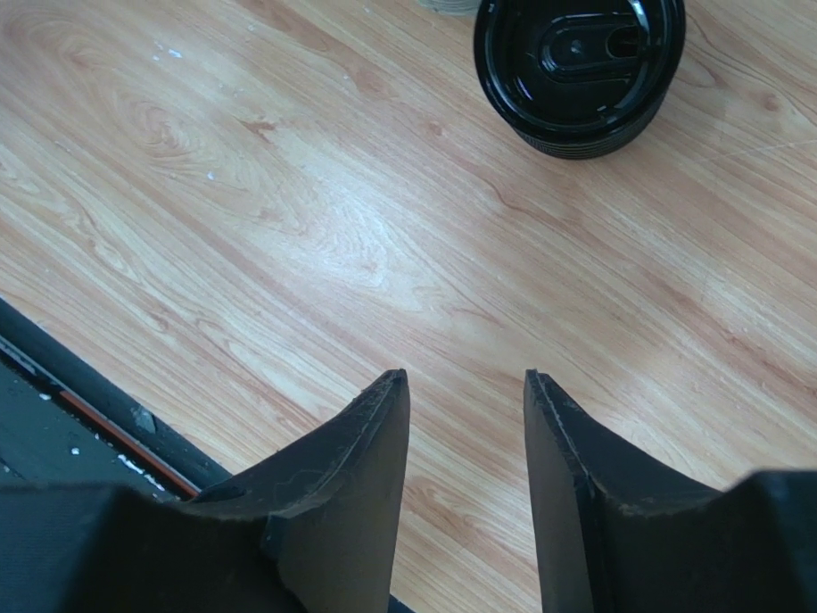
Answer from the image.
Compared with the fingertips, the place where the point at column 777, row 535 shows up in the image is lower.
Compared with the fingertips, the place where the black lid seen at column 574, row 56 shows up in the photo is higher.
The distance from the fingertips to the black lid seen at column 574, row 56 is 7.3 inches.
